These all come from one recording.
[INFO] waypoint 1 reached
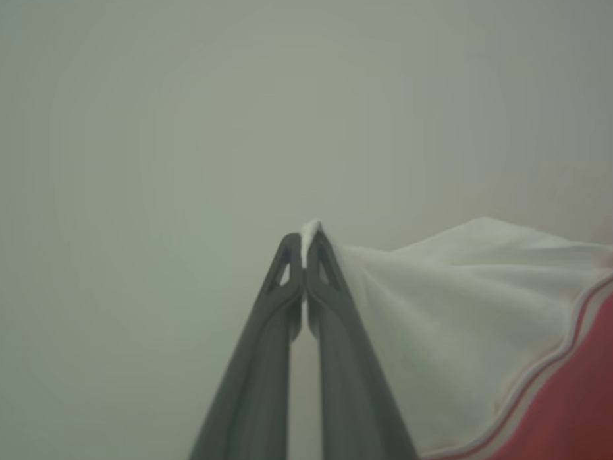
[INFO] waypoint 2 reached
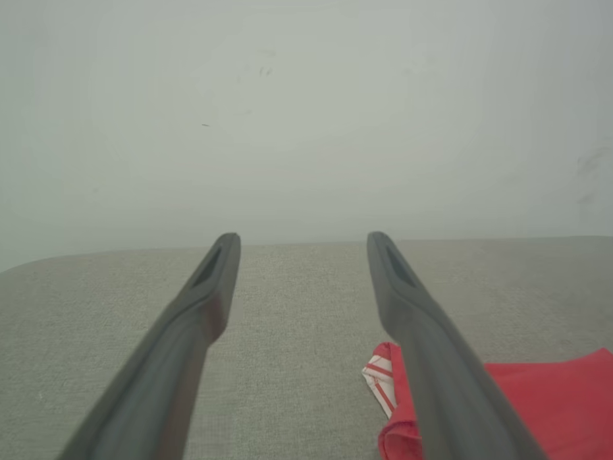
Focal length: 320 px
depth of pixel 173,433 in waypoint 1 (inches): 10.2
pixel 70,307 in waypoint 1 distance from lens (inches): 9.5
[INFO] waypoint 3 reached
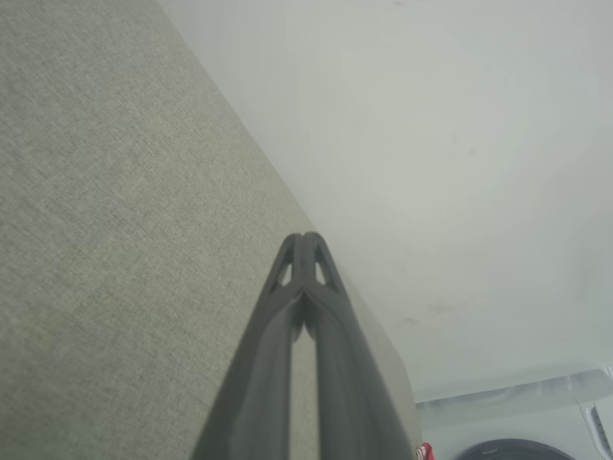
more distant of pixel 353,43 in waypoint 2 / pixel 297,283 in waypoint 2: pixel 353,43 in waypoint 2
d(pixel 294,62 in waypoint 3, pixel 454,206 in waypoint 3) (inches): 16.8
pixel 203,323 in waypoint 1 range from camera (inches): 9.8
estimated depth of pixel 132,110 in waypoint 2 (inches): 21.6
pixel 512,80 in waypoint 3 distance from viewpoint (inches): 20.2
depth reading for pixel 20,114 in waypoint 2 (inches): 20.8
